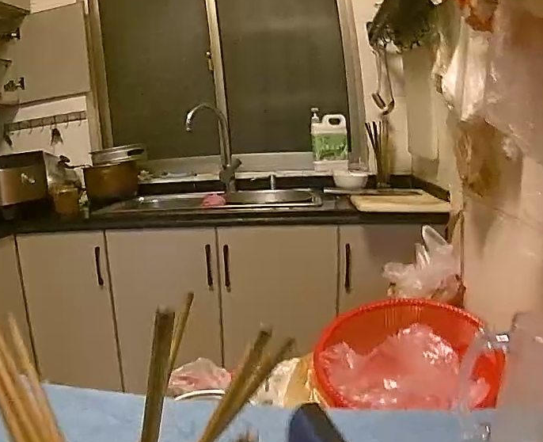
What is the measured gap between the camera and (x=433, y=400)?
2.199 ft

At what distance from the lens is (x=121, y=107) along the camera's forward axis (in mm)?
2065

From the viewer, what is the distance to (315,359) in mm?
772

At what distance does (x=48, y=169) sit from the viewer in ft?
5.523

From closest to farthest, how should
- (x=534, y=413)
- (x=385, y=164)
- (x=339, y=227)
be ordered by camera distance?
(x=534, y=413) < (x=339, y=227) < (x=385, y=164)

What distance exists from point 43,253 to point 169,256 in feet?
1.507

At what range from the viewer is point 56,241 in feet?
4.960

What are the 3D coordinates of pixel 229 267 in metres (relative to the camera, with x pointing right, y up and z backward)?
(-0.129, -0.141, -1.479)

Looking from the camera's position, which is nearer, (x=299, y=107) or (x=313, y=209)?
(x=313, y=209)

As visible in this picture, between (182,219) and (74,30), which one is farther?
(74,30)

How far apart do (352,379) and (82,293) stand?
114.8 cm

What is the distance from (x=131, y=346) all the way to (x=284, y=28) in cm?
141.8

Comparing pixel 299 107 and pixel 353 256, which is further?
pixel 299 107

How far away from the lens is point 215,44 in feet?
6.497

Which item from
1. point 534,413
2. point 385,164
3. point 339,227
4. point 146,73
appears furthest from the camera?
point 146,73

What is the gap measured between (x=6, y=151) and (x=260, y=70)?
1.229 meters

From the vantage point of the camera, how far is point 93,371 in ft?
5.265

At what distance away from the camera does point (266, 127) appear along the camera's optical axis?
80.47 inches

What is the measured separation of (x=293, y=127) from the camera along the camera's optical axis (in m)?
2.036

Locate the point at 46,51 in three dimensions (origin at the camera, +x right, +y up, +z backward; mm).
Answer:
(-961, 794, -1931)

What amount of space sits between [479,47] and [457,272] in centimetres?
58.7

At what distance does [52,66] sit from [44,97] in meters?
0.145

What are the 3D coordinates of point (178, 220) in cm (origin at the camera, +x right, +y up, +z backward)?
(-28.3, 0.2, -146.8)
